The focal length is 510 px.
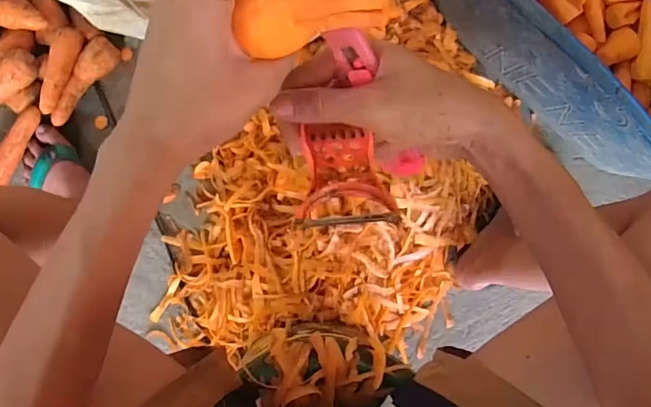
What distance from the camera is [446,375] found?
0.42 meters

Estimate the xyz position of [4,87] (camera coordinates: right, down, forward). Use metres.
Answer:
(-0.493, -0.208, 0.681)

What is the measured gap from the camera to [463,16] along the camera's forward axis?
2.320ft

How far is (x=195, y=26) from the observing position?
0.781 ft

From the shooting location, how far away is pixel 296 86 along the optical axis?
321 millimetres

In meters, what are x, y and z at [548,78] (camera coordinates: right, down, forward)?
(0.322, -0.189, 0.670)

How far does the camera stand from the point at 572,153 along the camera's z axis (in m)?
0.82

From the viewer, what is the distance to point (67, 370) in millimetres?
250

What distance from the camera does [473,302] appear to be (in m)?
0.82

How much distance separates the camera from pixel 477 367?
40.8 cm

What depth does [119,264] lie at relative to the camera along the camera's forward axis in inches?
10.21

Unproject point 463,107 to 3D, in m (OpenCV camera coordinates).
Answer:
(0.081, -0.058, 0.290)
